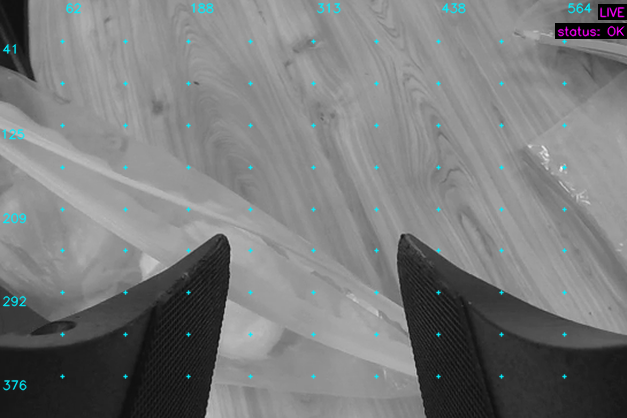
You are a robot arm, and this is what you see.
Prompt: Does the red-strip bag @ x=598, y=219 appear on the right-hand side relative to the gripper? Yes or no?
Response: yes

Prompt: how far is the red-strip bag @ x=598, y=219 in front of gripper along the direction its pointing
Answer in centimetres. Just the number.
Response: 14.9

